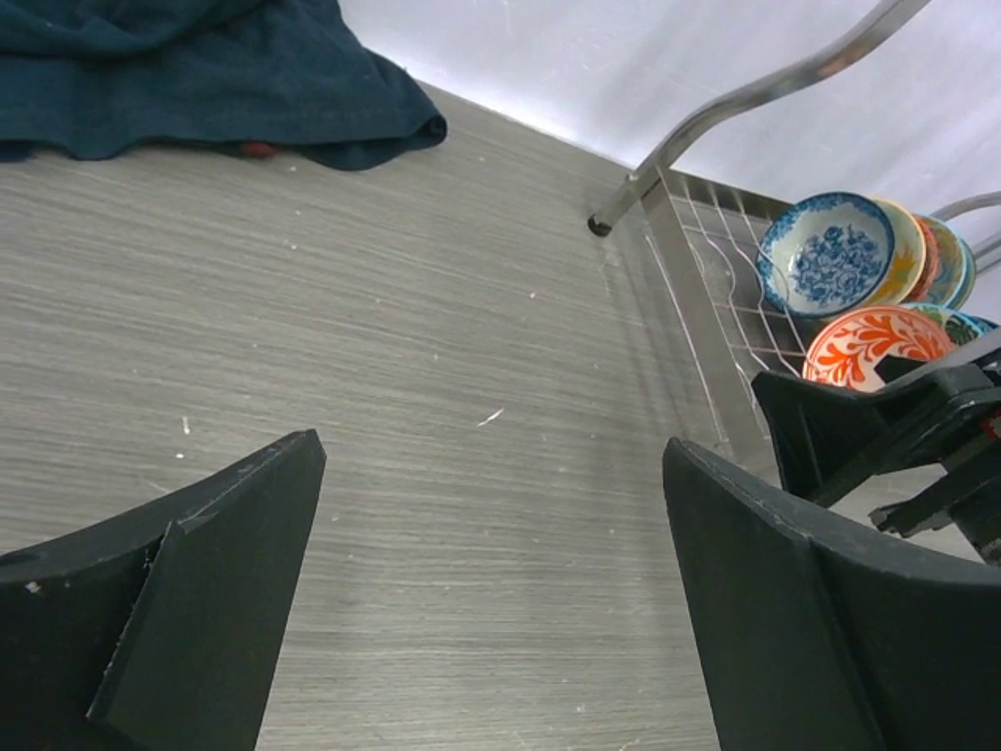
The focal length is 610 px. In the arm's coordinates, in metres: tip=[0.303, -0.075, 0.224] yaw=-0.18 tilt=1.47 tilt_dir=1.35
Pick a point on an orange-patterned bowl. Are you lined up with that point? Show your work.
Orange-patterned bowl: at (846, 352)
Going straight down, the gripper lands at: (312, 616)
Gap right in the image ≈ 0.339 m
Gap up in the image ≈ 0.202 m
Image right, in the arm's axes = (cos(yaw), sin(yaw)) = (cos(-0.18), sin(-0.18)) = (0.984, -0.179)
Image up, in the arm's axes = (-sin(yaw), cos(yaw)) = (0.179, 0.984)
Move = gap right × image right + gap up × image up = 0.339 × (0.984, -0.179) + 0.202 × (0.179, 0.984) = (0.370, 0.138) m
New position = tip + move = (0.303, -0.075) + (0.370, 0.138) = (0.673, 0.063) m
Distance to move = √(0.370² + 0.138²) = 0.395 m
Lined up (within 0.02 m)? 0.395 ≥ 0.02, so no
